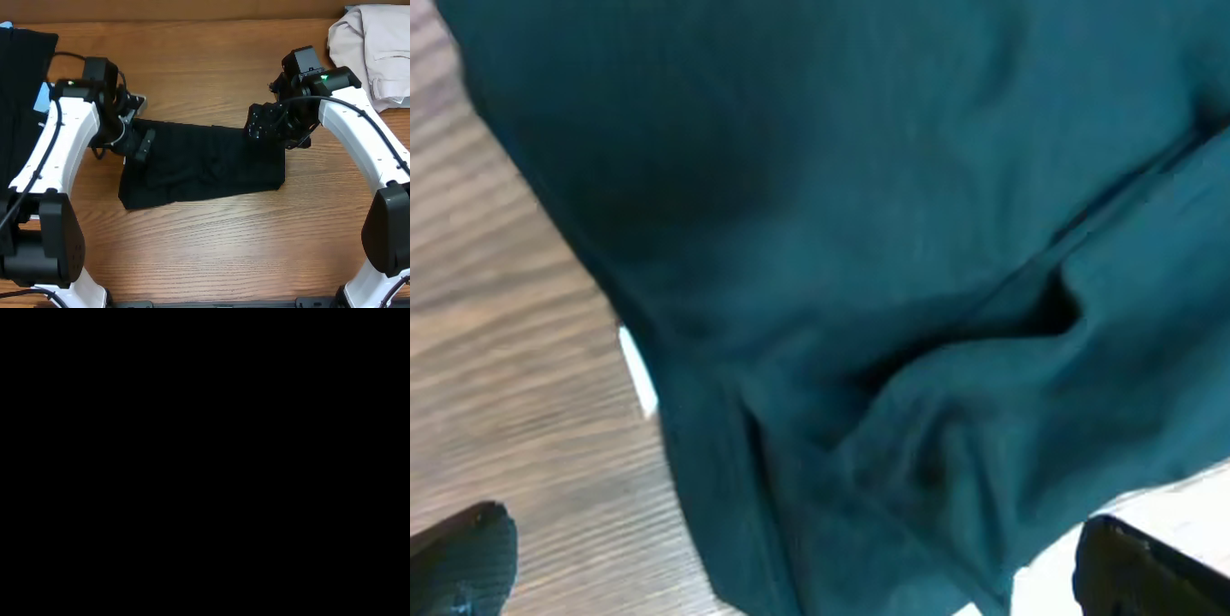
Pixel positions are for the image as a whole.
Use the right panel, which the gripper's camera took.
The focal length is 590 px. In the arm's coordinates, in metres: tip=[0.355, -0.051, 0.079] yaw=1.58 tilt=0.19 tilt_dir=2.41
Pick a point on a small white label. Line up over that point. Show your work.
Small white label: at (638, 370)
Spot straight below the gripper: (764, 365)
Error right in the picture: about -0.037 m
Error up in the picture: about -0.007 m
Picture right, in the arm's axes = (cos(yaw), sin(yaw)) = (cos(1.58), sin(1.58)) = (-0.009, 1.000)
Picture up, in the arm's axes = (-sin(yaw), cos(yaw)) = (-1.000, -0.009)
Move = error right * picture right + error up * picture up = -0.037 * (-0.009, 1.000) + (-0.007) * (-1.000, -0.009) = (0.007, -0.037) m
Goal = tip + move = (0.355, -0.051) + (0.007, -0.037) = (0.362, -0.088) m
Distance to move = sqrt(0.007^2 + (-0.037)^2) = 0.038 m
Lined up before moving (within 0.02 m)? 0.038 >= 0.02, so no
